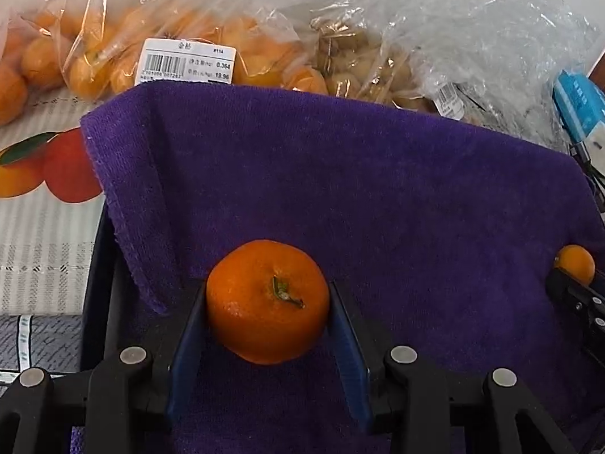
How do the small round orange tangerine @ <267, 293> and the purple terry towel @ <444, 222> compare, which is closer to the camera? the small round orange tangerine
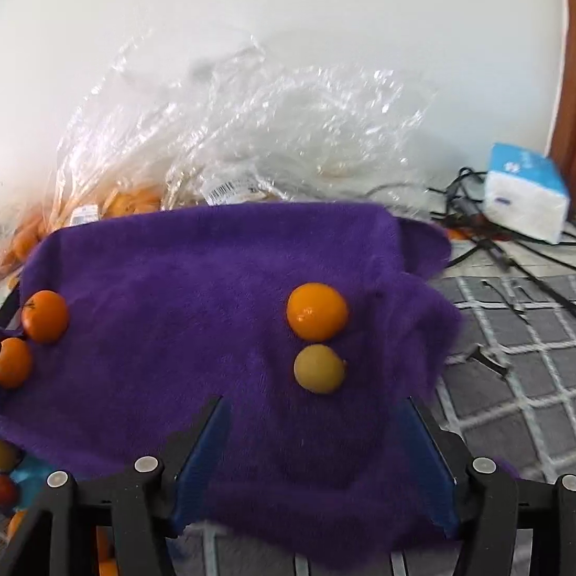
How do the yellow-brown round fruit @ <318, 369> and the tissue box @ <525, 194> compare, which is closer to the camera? the yellow-brown round fruit
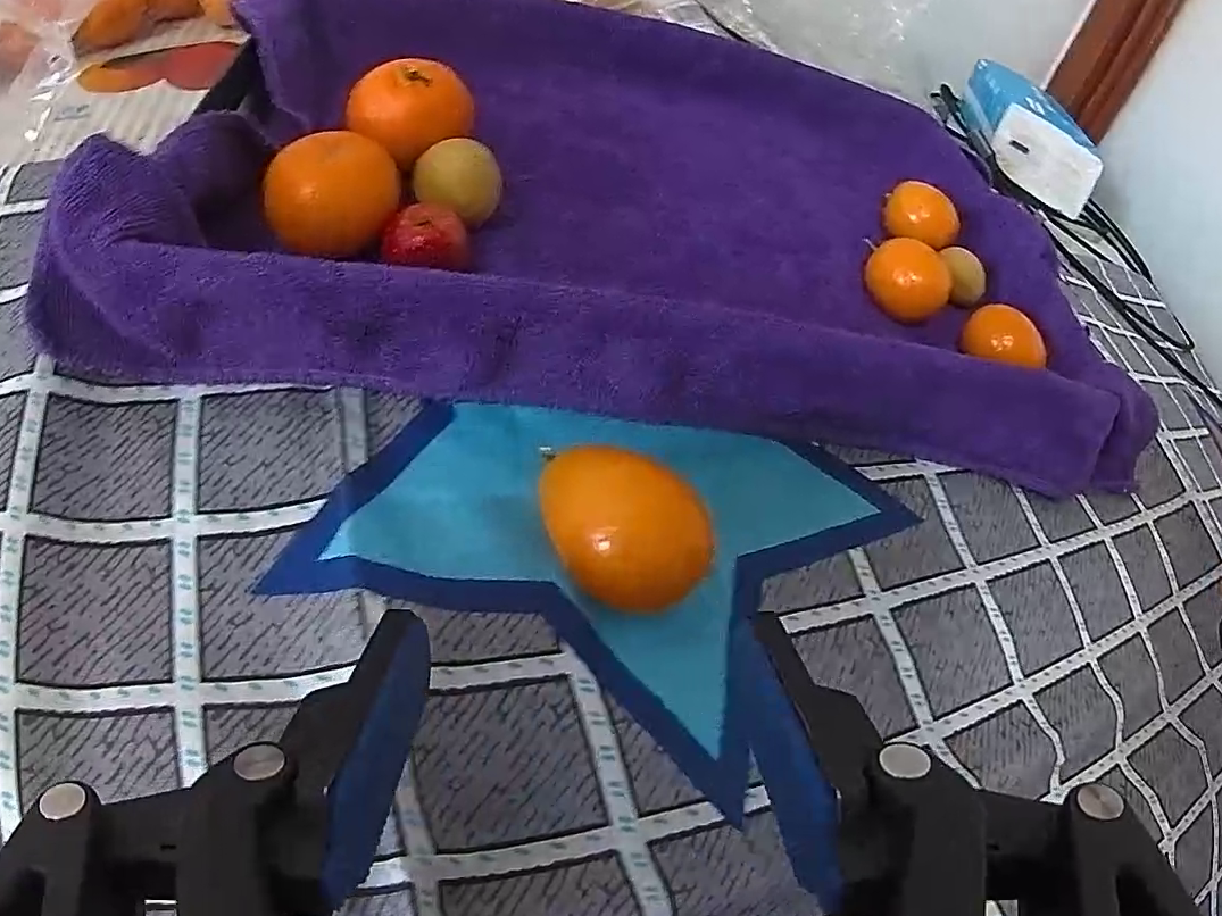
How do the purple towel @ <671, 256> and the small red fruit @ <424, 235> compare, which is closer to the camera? the small red fruit
